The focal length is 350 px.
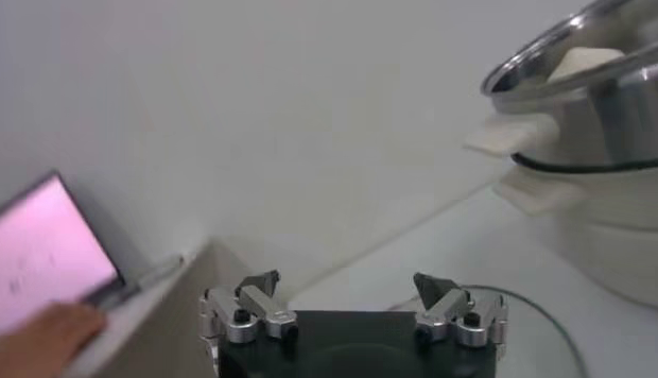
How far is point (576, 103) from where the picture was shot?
231 millimetres

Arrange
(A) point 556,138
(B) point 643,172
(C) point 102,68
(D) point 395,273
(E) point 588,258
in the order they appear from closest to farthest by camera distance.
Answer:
(B) point 643,172 → (A) point 556,138 → (E) point 588,258 → (D) point 395,273 → (C) point 102,68

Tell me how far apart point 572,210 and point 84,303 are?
781 millimetres

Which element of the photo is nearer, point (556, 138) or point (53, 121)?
point (556, 138)

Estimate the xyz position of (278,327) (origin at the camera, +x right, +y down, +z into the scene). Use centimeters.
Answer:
(-2.1, 5.7, 14.4)

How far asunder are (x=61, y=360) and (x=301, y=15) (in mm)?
567

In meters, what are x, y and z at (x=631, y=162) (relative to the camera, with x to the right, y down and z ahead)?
(0.198, -0.017, 0.224)

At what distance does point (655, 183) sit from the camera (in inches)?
8.67

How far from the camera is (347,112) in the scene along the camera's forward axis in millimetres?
614

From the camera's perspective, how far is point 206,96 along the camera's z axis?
0.614 meters

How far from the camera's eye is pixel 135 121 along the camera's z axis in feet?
2.060

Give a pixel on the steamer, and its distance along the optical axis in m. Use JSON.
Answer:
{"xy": [587, 113], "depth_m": 0.229}

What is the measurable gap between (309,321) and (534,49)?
38.3 cm

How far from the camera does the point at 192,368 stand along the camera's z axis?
2.464 ft

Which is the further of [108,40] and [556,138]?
[108,40]

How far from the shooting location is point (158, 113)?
62.3 centimetres

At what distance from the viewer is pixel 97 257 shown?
2.107 feet

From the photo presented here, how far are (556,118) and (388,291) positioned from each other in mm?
353
